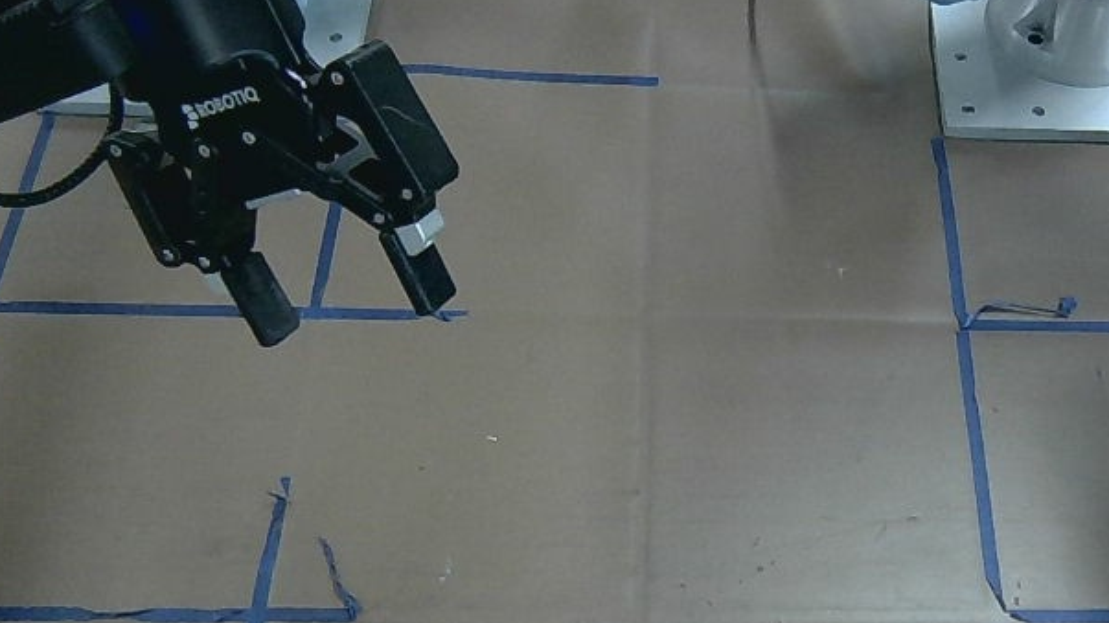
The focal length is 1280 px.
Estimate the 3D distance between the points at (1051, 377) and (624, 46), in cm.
46.5
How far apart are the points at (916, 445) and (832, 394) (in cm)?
7.3
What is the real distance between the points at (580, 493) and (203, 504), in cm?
25.7
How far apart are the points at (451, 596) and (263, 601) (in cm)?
12.2
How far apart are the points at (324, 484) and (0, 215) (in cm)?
35.4
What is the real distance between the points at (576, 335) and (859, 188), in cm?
26.8
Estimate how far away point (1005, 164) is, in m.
1.067
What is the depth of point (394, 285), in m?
0.979
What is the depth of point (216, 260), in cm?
54.4
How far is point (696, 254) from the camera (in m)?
1.002
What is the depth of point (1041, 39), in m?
1.090
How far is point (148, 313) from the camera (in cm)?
95.2
